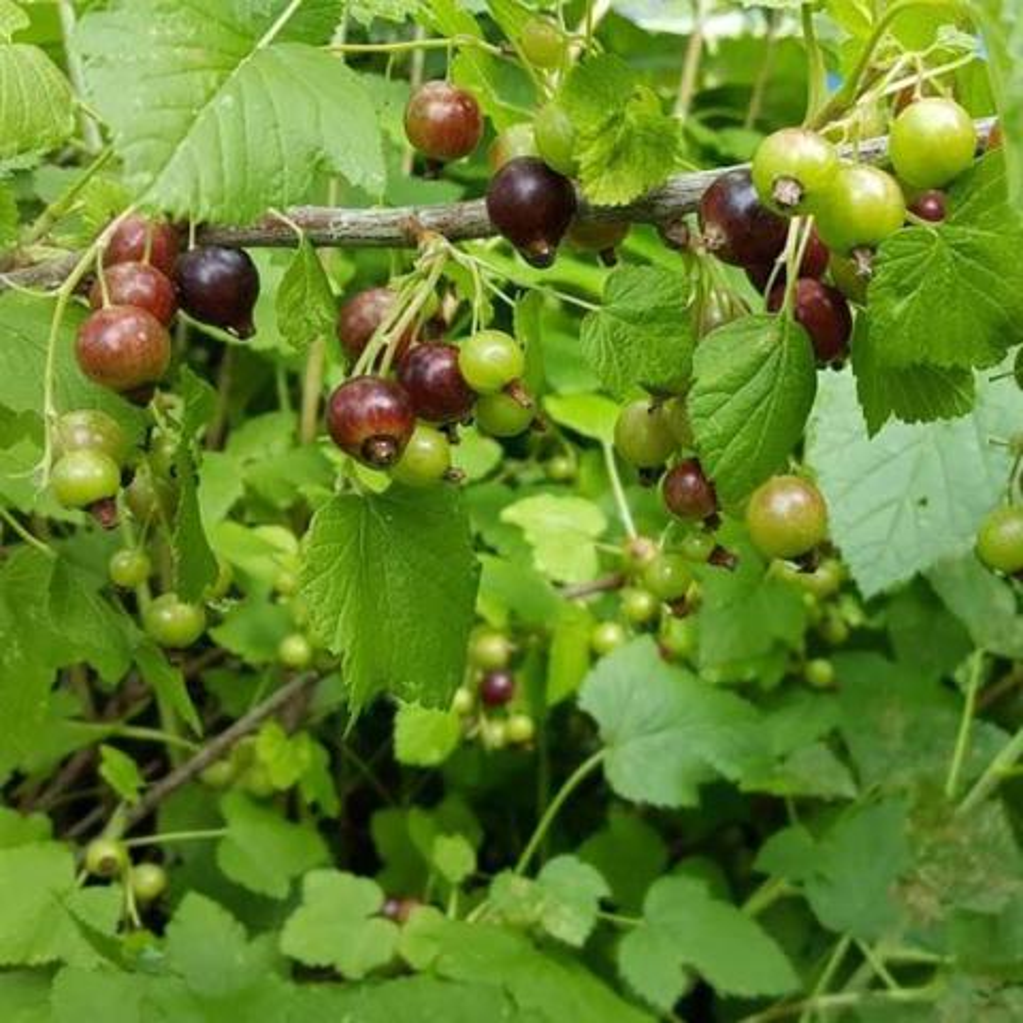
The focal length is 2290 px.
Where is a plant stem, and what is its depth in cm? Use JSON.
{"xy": [557, 806], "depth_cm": 47.3}
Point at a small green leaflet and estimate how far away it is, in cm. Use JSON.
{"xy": [393, 591], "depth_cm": 29.1}
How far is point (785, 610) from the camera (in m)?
0.452
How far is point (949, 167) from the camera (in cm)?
24.3
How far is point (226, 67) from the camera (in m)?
0.247
